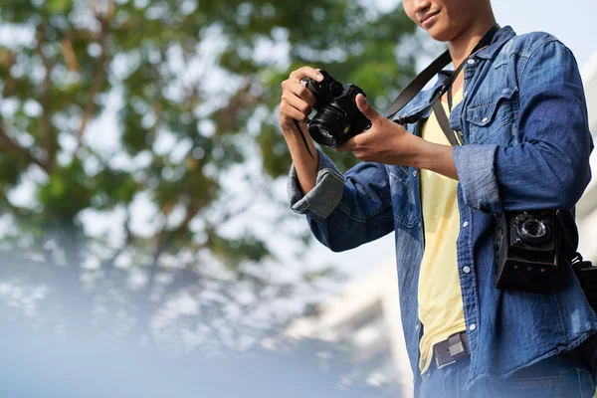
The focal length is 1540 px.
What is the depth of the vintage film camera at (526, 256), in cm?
280.7
